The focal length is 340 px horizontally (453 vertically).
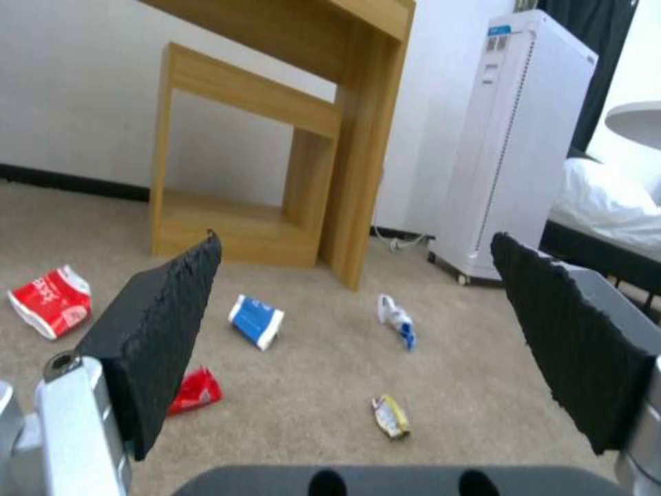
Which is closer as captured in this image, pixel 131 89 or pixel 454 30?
pixel 131 89

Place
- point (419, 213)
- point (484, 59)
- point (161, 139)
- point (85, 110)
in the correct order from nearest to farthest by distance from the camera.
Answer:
point (161, 139), point (85, 110), point (484, 59), point (419, 213)

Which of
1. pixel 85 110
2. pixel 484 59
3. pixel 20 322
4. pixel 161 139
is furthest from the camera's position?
pixel 484 59

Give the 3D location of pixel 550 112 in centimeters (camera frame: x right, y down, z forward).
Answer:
(101.7, -45.5, 156.6)

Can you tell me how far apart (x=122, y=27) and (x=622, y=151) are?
3.827 metres

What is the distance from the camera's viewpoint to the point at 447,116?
210.7 cm

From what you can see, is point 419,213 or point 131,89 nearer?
point 131,89

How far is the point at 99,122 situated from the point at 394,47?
110.8 centimetres

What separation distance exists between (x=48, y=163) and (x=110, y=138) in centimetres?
21.1

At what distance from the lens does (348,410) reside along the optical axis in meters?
0.684

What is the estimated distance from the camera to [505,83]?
59.97 inches

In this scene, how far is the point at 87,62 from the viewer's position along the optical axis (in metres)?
1.212

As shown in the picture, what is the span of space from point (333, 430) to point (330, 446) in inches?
1.38

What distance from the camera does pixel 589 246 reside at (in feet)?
7.227

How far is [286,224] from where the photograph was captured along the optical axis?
53.49 inches

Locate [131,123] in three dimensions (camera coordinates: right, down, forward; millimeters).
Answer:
(-795, -352, 1321)

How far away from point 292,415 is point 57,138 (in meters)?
1.220

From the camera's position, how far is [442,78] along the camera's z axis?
202.8cm

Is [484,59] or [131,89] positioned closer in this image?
[131,89]

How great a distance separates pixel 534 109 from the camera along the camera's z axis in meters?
1.517

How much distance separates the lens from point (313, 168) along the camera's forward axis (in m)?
1.310

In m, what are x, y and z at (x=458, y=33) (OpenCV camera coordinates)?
(0.758, -0.943, 2.019)

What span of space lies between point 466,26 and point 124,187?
196.0 centimetres
